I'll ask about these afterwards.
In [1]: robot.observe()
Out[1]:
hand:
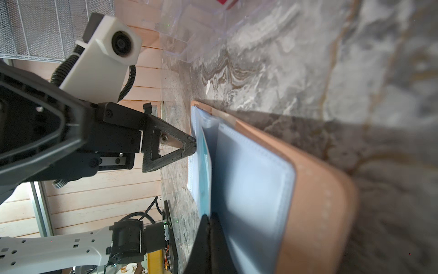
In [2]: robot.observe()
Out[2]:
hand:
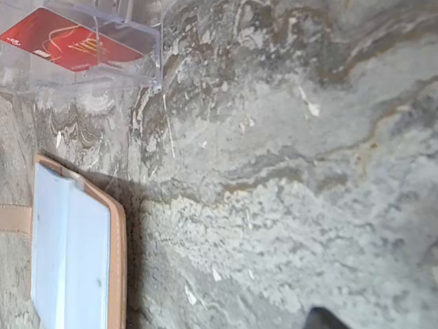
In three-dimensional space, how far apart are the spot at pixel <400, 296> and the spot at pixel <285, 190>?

~3.7 centimeters

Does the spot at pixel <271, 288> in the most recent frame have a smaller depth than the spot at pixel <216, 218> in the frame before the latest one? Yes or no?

No

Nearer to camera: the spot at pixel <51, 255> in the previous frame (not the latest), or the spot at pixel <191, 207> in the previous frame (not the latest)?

The spot at pixel <191, 207> in the previous frame (not the latest)

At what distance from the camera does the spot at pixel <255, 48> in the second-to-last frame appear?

~7.7 centimeters

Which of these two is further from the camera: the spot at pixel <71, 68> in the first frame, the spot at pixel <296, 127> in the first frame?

The spot at pixel <71, 68> in the first frame

